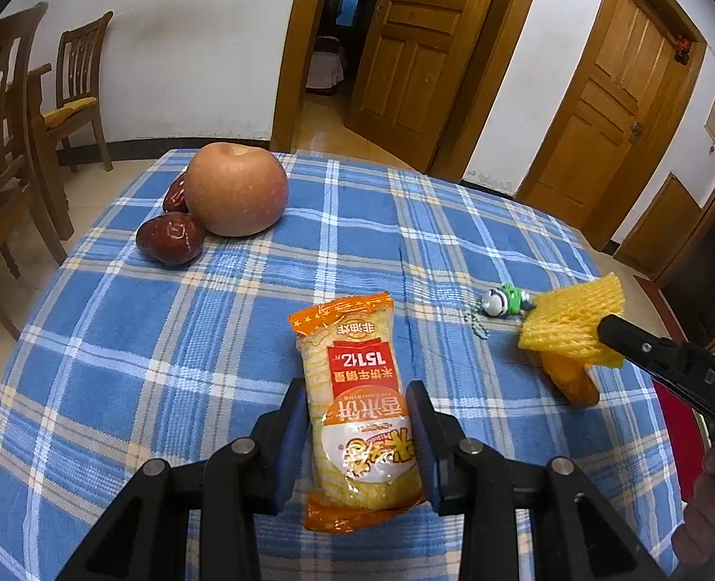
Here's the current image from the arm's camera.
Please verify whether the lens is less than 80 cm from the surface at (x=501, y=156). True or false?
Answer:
False.
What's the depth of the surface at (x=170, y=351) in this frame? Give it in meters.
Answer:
Looks like 0.144 m.
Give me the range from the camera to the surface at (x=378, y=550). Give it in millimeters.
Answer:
Depth: 100 mm.
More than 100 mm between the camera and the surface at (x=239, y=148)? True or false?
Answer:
True.
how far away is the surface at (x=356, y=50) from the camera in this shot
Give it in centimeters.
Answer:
That's 277.1 cm.
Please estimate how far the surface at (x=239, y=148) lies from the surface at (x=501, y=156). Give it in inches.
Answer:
My estimate is 62.5 in.
